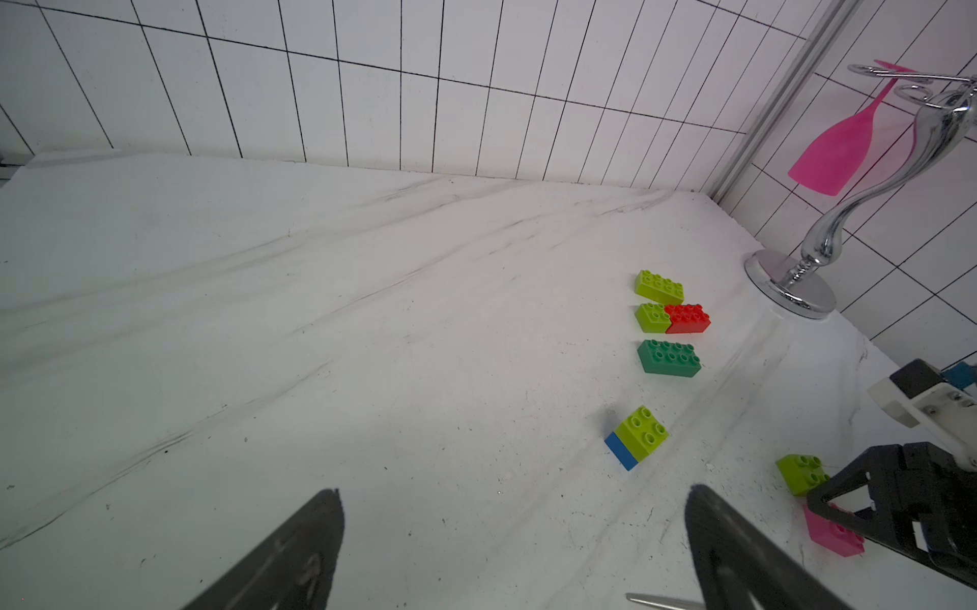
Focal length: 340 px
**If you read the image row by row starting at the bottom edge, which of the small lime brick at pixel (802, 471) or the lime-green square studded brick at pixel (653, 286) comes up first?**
the small lime brick

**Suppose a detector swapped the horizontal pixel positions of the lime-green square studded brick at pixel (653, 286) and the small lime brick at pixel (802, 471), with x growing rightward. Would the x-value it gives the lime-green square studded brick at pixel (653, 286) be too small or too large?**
too large

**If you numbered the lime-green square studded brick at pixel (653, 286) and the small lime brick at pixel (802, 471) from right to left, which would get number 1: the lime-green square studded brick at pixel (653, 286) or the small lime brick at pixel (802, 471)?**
the small lime brick

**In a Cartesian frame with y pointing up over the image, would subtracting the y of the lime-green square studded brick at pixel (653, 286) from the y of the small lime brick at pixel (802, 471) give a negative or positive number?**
negative

